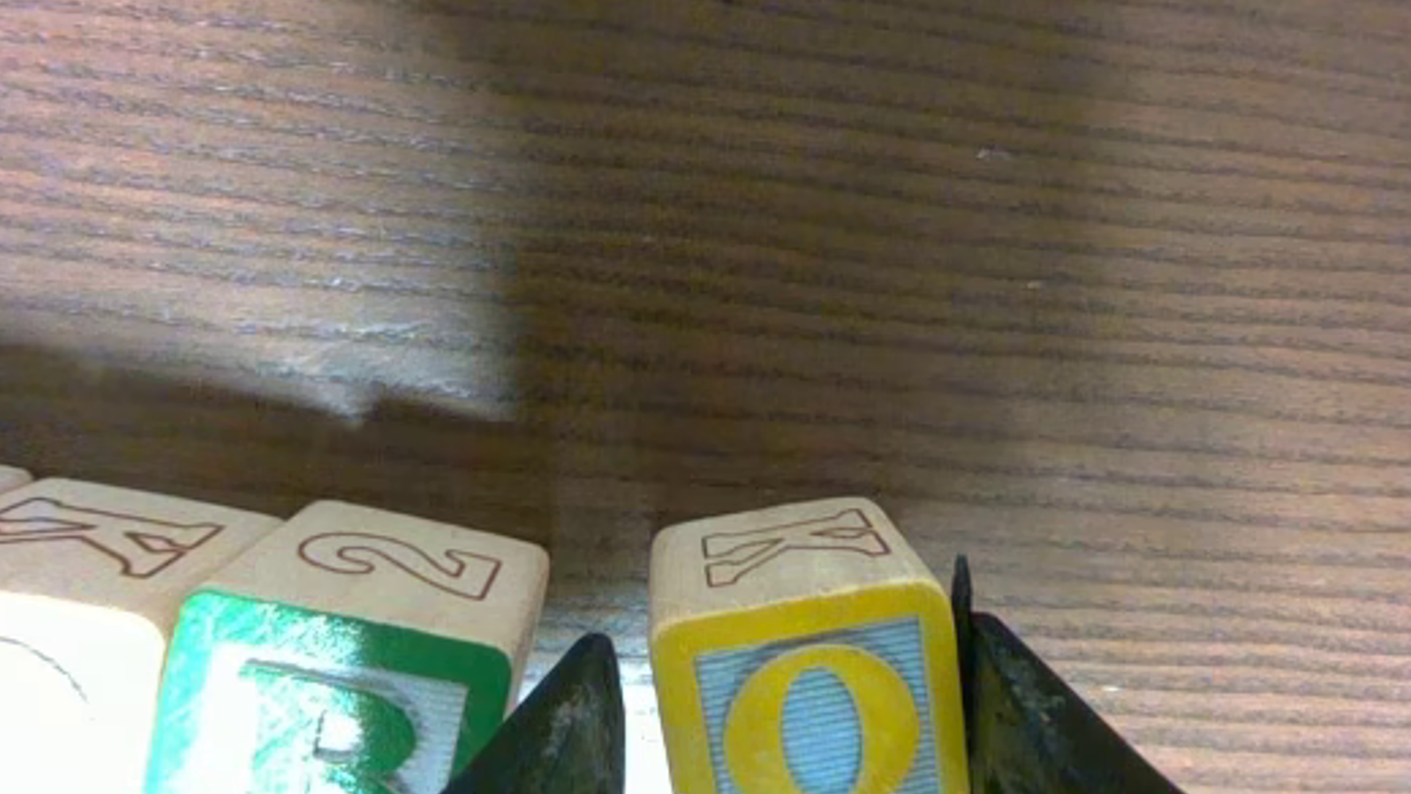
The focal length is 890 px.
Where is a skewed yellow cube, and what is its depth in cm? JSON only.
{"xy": [806, 659], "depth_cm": 8.5}
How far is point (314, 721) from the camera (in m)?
0.081
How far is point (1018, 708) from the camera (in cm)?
7.5
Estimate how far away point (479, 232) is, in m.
0.106
